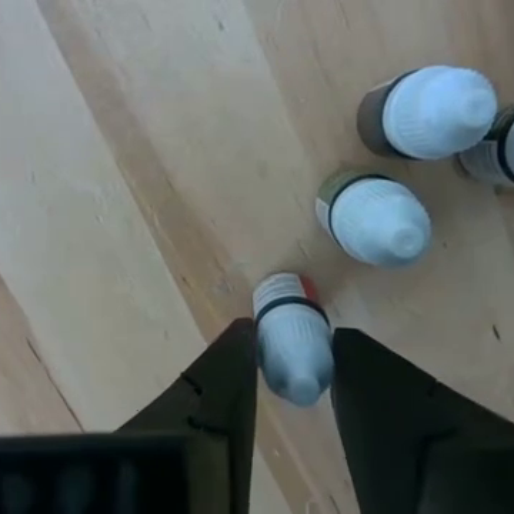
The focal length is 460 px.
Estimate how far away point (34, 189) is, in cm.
12.2
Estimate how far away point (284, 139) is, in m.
0.12
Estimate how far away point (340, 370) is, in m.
0.09
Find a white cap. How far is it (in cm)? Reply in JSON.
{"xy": [441, 102], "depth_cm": 7.8}
